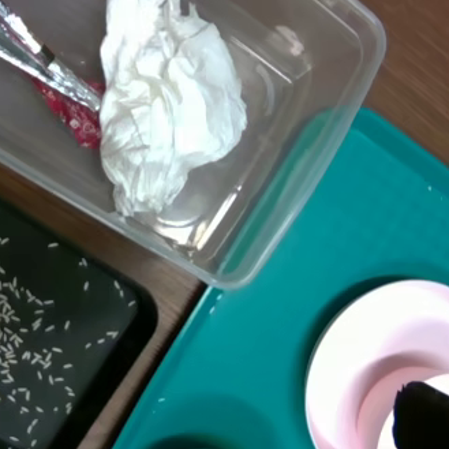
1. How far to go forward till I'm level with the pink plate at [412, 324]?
The pink plate at [412, 324]: 24.4 centimetres.
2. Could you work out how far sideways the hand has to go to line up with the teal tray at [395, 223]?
18.2 centimetres right to line up with the teal tray at [395, 223].
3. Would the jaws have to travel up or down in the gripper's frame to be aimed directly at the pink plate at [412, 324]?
To aim directly at the pink plate at [412, 324], the end effector must shift, in its own frame, down.
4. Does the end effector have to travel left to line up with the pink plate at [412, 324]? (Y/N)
N
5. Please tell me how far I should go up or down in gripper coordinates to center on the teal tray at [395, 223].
The gripper's vertical error to the teal tray at [395, 223], expressed in its own frame, is 8.1 centimetres down.
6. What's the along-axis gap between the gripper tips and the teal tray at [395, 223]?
Around 28.3 centimetres to go.
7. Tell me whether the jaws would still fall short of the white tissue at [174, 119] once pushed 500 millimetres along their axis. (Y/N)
N
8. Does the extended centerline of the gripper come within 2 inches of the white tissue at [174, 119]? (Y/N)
Y
